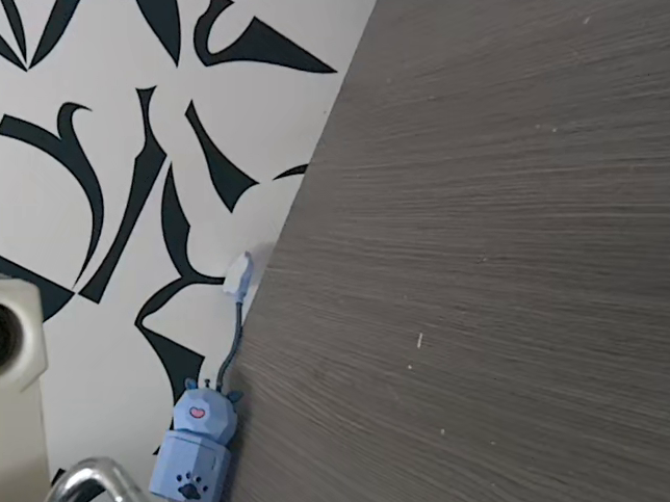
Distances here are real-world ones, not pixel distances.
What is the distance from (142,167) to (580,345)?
45.7 centimetres

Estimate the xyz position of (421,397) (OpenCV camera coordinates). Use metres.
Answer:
(0.049, 0.090, 0.480)

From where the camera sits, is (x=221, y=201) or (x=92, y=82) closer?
(x=92, y=82)

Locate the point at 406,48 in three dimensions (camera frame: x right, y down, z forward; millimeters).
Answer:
(52, -168, 685)

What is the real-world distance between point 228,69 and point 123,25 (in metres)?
0.12

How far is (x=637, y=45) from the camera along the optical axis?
48.2cm

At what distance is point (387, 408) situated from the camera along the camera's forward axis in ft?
1.63

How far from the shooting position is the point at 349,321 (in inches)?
22.49

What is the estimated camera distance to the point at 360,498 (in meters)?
0.48

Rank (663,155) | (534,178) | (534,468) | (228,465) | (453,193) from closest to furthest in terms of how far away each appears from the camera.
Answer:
(534,468), (663,155), (534,178), (453,193), (228,465)

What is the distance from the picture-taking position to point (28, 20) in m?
0.64

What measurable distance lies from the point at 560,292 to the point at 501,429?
7.8cm

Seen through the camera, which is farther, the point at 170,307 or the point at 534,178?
the point at 170,307

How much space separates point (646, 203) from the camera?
0.43 meters

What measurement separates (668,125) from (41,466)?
37.0 centimetres

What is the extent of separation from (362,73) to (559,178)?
300 mm

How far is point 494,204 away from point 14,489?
383 mm

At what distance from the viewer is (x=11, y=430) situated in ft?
0.63

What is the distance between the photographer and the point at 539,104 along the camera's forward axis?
0.52 meters

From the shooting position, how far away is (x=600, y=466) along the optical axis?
375 millimetres

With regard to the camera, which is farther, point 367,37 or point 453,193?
point 367,37

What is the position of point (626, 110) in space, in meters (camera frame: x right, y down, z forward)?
(0.152, -0.071, 0.464)

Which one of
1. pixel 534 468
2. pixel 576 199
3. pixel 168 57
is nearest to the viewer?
pixel 534 468
